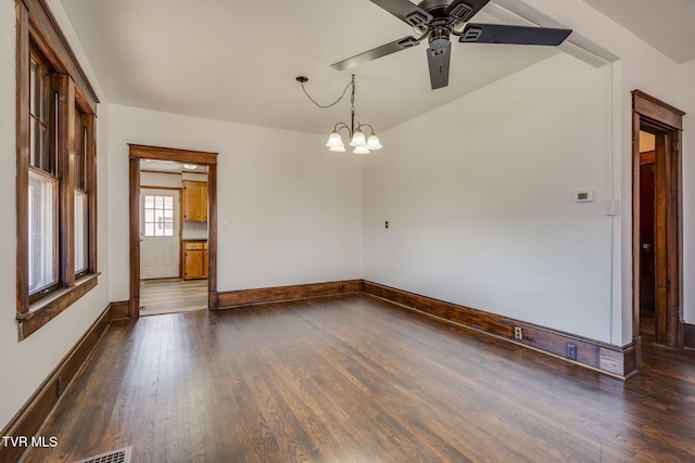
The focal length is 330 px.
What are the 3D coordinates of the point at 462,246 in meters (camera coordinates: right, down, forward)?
(1.40, 0.19, 4.11)

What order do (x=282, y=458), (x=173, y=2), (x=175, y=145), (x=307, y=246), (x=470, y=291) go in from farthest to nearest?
1. (x=307, y=246)
2. (x=175, y=145)
3. (x=470, y=291)
4. (x=173, y=2)
5. (x=282, y=458)

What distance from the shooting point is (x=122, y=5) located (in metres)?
2.41

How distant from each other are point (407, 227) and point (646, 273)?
3.33 metres

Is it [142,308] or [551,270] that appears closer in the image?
[551,270]

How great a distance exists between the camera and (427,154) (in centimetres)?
466

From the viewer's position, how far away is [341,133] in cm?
561

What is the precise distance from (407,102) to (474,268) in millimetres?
2235

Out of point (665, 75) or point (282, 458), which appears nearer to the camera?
point (282, 458)

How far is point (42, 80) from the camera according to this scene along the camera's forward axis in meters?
2.37

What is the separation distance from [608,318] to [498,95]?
7.97 feet

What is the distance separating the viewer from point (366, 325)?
4.09 metres

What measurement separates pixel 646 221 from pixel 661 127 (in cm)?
209

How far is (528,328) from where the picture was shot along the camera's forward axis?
3322mm

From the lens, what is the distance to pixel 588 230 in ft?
9.52

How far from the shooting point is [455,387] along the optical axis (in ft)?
8.29

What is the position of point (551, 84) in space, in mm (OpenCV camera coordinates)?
(1924, -1396, 3164)

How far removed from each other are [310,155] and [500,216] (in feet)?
10.7

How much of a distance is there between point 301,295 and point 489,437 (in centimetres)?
397

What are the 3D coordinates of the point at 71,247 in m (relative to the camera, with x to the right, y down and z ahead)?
(-2.18, 0.13, 2.65)

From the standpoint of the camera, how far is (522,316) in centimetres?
341

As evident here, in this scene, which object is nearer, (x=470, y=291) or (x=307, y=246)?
(x=470, y=291)

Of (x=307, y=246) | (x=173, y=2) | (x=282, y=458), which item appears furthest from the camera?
(x=307, y=246)
